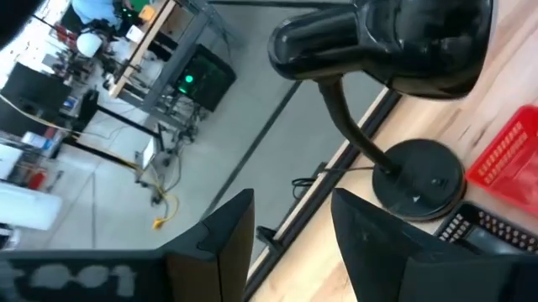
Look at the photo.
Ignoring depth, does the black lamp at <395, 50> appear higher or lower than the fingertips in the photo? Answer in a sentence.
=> In the photo, the black lamp at <395, 50> appears higher than the fingertips.
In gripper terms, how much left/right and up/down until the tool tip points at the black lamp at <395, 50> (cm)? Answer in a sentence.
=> The gripper is lined up with the black lamp at <395, 50> once it moves 8.6 cm right and 5.9 cm up.
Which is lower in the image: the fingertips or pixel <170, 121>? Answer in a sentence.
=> In the image, the fingertips appear lower than pixel <170, 121>.
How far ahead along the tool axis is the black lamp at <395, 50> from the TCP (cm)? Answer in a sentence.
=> The along-axis distance from the fingertips to the black lamp at <395, 50> works out to 12.8 cm.
